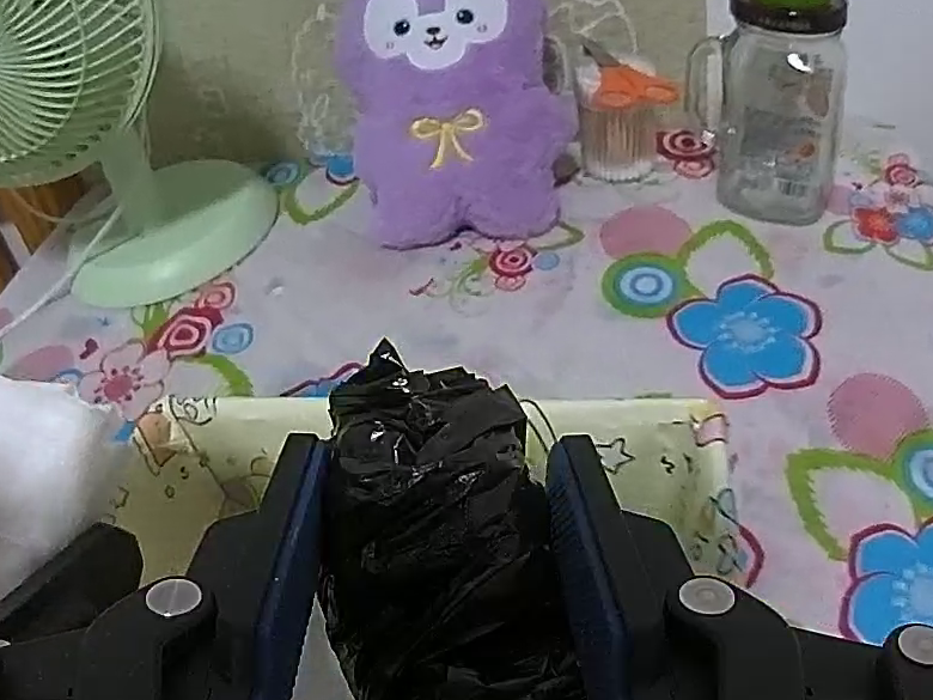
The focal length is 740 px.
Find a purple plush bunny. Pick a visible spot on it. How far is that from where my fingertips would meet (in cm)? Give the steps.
Where the fingertips would meet: at (443, 472), depth: about 12.9 cm
Purple plush bunny: at (439, 36), depth: about 43.1 cm
Ahead = object depth - fingertip depth = 43.1 - 12.9 = 30.2 cm
Right of the fingertips: about 0.0 cm
Down from the fingertips: about -17.8 cm
Straight-line distance = sqrt(ahead^2 + right^2 + down^2) = sqrt(30.2^2 + 0.0^2 + (-17.8)^2) = 35.1 cm
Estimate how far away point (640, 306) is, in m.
0.39
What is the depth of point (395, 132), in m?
0.44
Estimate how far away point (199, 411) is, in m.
0.24
